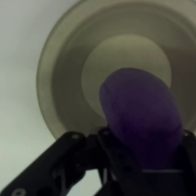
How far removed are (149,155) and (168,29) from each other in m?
0.114

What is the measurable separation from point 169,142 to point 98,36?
113 mm

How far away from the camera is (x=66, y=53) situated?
17.7cm

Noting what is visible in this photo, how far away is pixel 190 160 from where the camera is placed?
9.6 cm

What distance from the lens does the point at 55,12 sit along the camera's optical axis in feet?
0.627

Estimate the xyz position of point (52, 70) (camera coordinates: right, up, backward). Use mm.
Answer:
(-38, 23, -172)

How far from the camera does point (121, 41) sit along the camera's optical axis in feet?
0.648

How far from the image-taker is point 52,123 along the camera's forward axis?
0.183 metres

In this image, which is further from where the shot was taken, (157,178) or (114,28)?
(114,28)

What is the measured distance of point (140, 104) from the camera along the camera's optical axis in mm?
129

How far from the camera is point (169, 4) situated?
16.2cm

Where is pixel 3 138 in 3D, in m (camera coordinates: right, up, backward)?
(-0.103, -0.045, -0.226)

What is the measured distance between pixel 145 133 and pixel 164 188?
3.8cm

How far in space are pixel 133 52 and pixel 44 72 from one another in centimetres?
8.6

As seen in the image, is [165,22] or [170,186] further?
[165,22]

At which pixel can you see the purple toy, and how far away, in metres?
(139, 100), 0.131 metres

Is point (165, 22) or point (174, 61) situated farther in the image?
point (174, 61)

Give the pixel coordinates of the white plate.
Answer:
(46,80)

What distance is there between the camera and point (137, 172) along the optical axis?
8.7 centimetres
